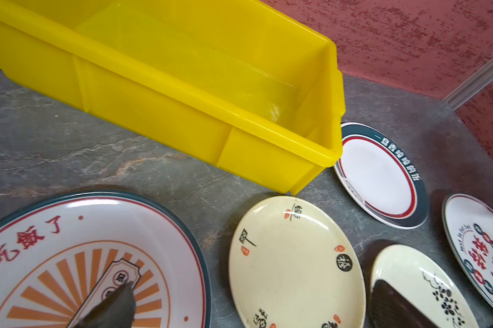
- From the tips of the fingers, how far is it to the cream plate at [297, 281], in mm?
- 178 millimetres.
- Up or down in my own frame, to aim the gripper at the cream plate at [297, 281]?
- Down.
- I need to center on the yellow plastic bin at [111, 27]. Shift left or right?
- Left.
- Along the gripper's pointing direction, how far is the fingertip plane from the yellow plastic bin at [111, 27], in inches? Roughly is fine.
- 13 inches.
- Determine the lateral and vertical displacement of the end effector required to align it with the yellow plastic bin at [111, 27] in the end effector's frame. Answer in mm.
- 203 millimetres to the left; 89 millimetres up.
